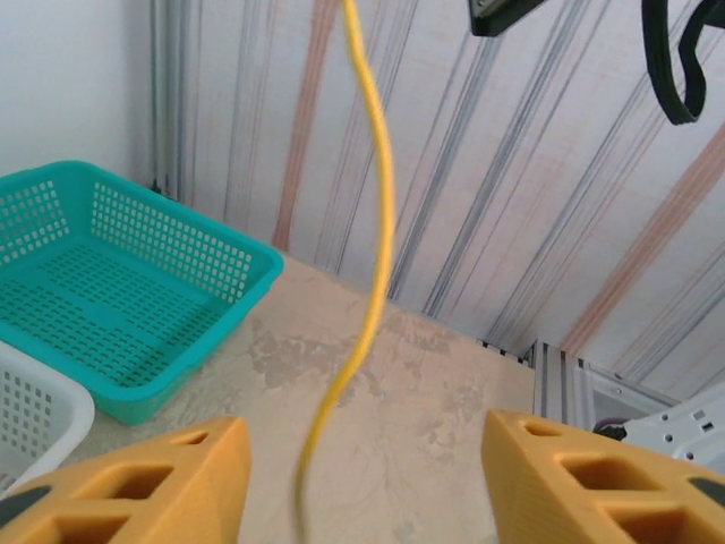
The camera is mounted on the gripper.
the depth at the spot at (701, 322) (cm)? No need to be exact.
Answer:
Roughly 62 cm.
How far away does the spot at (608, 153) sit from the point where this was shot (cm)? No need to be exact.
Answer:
I'd say 56 cm.
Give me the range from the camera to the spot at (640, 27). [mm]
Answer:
It's about 490 mm away.
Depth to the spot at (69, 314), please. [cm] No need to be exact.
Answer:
53 cm or so.
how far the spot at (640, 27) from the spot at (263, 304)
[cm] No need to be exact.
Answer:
That's roughly 57 cm.
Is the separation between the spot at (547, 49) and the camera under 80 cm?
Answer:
Yes
